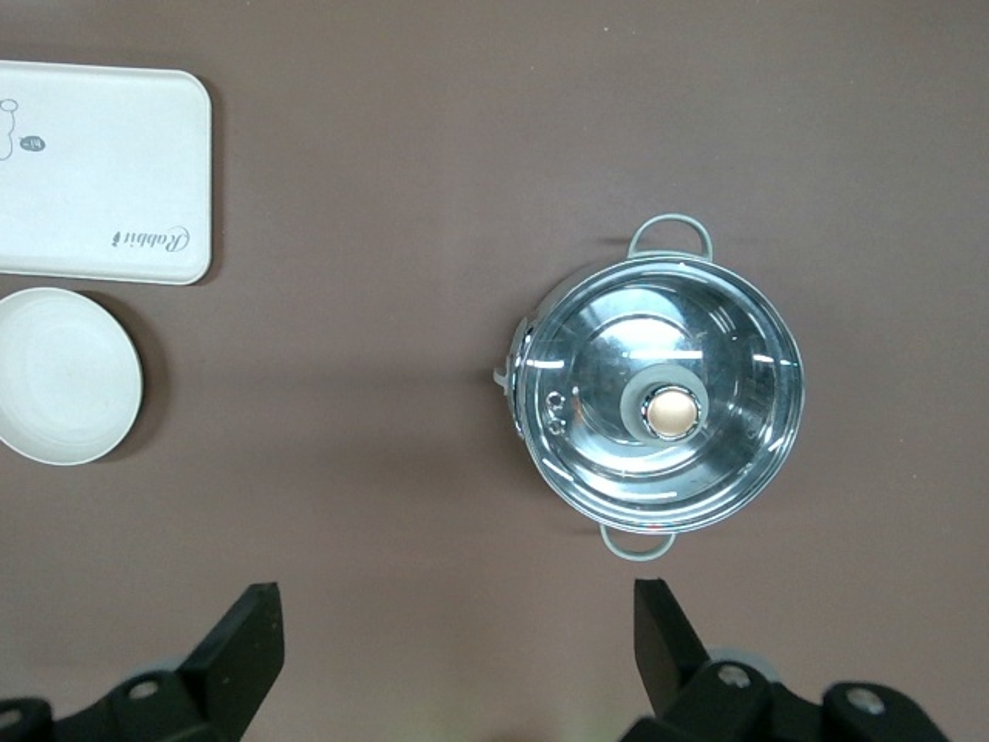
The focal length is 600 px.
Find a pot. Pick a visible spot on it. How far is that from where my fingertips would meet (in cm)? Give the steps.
Where the fingertips would meet: at (458, 591), depth ≈ 16.4 cm
Pot: at (651, 379), depth ≈ 47.5 cm
Forward = object depth - fingertip depth = 47.5 - 16.4 = 31.1 cm
Right of the fingertips ≈ 13.2 cm
Down from the fingertips ≈ -5.5 cm
Total distance = √(forward² + right² + down²) = √(31.1² + 13.2² + (-5.5)²) = 34.2 cm
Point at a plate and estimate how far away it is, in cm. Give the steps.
Location: (70, 364)
Edges: (71, 292), (71, 464)
Size in pixels = 464 - 292 = 172 px
Actual size ≈ 19.5 cm
Distance = focal length · actual size / size in pixels = 600 · 19.5 / 172 = 68.0 cm
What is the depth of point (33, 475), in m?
0.701
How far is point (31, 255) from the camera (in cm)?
65.9
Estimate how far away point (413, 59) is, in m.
0.609
